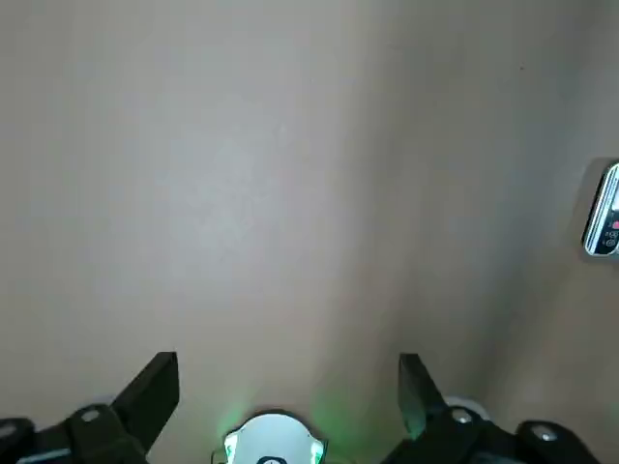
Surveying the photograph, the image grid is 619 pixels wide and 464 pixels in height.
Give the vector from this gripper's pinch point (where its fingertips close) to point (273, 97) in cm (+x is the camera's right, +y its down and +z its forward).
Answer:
(-4.6, -25.1, 37.8)

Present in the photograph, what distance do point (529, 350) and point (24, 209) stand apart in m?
0.878

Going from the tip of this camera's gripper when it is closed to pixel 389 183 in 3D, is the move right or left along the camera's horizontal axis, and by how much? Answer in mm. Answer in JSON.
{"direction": "right", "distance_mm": 127}

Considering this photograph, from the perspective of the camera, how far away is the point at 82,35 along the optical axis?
507 millimetres

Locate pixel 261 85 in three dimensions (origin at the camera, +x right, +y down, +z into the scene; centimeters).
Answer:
(-7.0, -21.5, 52.9)

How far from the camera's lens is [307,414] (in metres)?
0.706

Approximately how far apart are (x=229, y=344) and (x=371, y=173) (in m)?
0.381

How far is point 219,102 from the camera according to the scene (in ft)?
1.757

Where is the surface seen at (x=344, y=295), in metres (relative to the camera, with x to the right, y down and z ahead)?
(0.056, 0.097, 0.630)

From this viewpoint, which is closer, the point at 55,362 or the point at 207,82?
the point at 207,82

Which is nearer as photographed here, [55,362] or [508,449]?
[508,449]

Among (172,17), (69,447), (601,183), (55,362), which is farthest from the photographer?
(55,362)

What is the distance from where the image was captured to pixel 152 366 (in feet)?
0.406

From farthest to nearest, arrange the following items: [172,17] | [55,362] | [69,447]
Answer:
[55,362] → [172,17] → [69,447]

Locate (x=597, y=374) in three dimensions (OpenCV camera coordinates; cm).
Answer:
(52.5, 25.2, 68.3)

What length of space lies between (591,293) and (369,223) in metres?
0.405

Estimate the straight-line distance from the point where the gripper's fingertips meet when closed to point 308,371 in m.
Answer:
0.555

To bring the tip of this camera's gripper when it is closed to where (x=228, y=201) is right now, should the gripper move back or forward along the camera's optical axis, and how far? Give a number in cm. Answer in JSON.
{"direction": "forward", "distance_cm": 42.4}

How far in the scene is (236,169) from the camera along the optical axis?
565 millimetres

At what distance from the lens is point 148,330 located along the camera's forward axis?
0.648m

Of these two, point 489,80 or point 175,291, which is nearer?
point 489,80

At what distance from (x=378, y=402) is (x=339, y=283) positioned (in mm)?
257

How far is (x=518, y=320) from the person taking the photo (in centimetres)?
64.8

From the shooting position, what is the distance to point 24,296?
2.055ft

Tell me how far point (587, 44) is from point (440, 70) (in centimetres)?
20.3

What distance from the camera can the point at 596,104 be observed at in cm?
54.0

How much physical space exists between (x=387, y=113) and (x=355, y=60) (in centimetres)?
8.6
